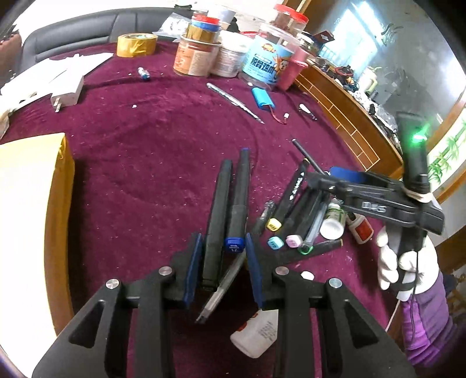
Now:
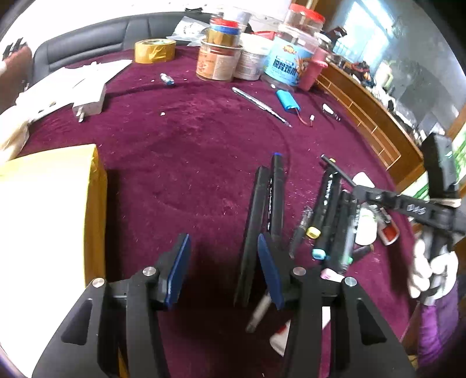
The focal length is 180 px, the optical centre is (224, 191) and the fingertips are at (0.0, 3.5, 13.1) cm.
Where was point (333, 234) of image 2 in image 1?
[296, 227]
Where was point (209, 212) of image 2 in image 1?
[169, 203]
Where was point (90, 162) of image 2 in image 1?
[57, 149]
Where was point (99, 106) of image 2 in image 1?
[75, 97]
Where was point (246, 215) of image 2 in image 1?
[208, 206]
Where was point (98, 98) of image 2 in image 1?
[75, 89]
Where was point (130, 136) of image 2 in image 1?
[100, 128]
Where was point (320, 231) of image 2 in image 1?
[281, 224]
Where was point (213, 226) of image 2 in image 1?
[172, 216]
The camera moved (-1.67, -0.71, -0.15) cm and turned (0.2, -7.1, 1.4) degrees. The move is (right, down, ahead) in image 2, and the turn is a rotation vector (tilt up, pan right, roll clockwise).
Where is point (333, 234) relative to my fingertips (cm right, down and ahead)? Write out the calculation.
Match in image 1: (296, 227)
Lens distortion: too large to triangulate
Depth ≈ 17.1 cm
Right of the camera ≈ 12.2 cm
Down from the camera ≈ 4.9 cm
From the fingertips = (right, down, depth) - fingertips = (12.2, 4.9, 17.1) - (0.0, 3.5, 13.1) = (12.2, 1.4, 4.0) cm
Between the fingers? no
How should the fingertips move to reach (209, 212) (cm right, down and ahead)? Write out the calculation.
Match in image 1: (169, 203)
Lens distortion: too large to triangulate
Depth ≈ 17.0 cm
Right of the camera = (x - centre x) · depth / focal length = (209 - 224) · 17.0 / 180 = -1.4 cm
Down from the camera = (y - centre y) · depth / focal length = (212 - 191) · 17.0 / 180 = 2.0 cm
From the fingertips = (right, down, depth) - fingertips = (-1.4, 2.0, 17.0) - (0.0, 3.5, 13.1) = (-1.4, -1.5, 3.9) cm
Between the fingers? no
